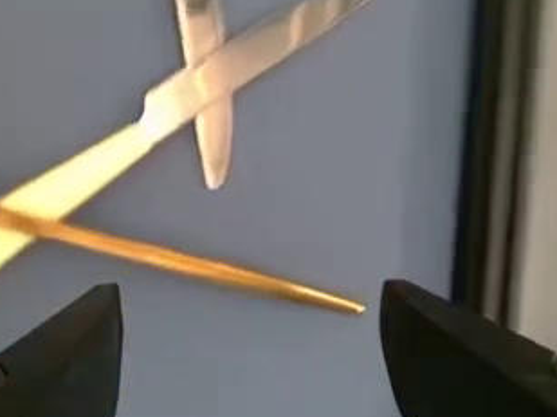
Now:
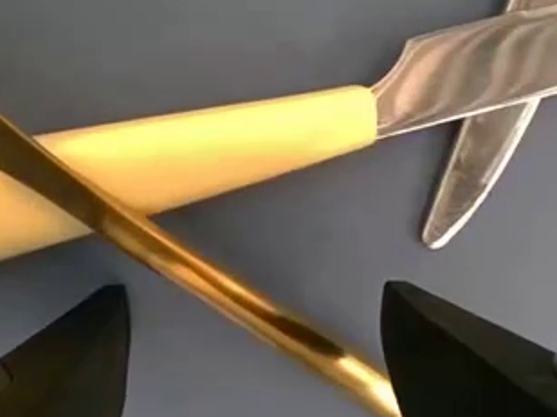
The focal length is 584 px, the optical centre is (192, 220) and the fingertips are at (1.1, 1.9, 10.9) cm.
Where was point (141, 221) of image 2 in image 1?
[59, 224]
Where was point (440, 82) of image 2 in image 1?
[173, 108]
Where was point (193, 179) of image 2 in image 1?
[74, 193]
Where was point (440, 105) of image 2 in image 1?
[178, 119]
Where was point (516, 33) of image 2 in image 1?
[201, 70]
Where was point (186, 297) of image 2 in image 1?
[107, 258]
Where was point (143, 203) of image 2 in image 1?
[56, 215]
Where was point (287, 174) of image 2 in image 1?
[120, 178]
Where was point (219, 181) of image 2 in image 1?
[86, 190]
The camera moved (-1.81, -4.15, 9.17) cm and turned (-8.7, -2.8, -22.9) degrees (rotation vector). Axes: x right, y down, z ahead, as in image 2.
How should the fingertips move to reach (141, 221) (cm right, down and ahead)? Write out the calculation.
In image 1: (59, 224)
Lens distortion: small
Corrected for the turn = (59, 224) rotated by (8.7, 2.8, 22.9) degrees = (113, 90)
Parallax in y = 90 - 221 = -131 px
Pixels from centre = 90 - 220 = -130 px
Depth = (focal length * move down - pixels from centre * move ahead) / parallax = (584 * (-4.15) - (-130) * 9.17) / (-131) = (-2423.6 - (-1192.1)) / (-131) = -1231.5 / (-131) = 9.4 cm
Right of the camera = (x - centre x) * depth / focal length = (141 - 192) * 9.4 / 584 = -0.8 cm
Down from the camera = (y - centre y) * depth / focal length = (221 - 220) * 9.4 / 584 = 0.0 cm
Offset = (right, down, depth) - fingertips = (-0.8, 0.0, 9.4) - (1.1, 1.9, 10.9) = (-1.9, -1.9, -1.5) cm
Would closing now pinch that exact spot? no
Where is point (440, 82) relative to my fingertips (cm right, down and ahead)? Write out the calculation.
In image 1: (173, 108)
Lens distortion: small
Corrected for the turn = (173, 108) rotated by (8.7, 2.8, 22.9) degrees = (266, 22)
Parallax in x = 266 - 440 = -174 px
Pixels from centre = 266 - 192 = 74 px
Depth = (focal length * move right - pixels from centre * move ahead) / parallax = (584 * (-1.81) - 74 * 9.17) / (-174) = (-1057.04 - 678.58) / (-174) = -1735.62 / (-174) = 10.0 cm
Right of the camera = (x - centre x) * depth / focal length = (440 - 192) * 10.0 / 584 = 4.2 cm
Down from the camera = (y - centre y) * depth / focal length = (82 - 220) * 10.0 / 584 = -2.4 cm
Offset = (right, down, depth) - fingertips = (4.2, -2.4, 10.0) - (1.1, 1.9, 10.9) = (3.1, -4.3, -0.9) cm
Would closing now pinch that exact spot? no
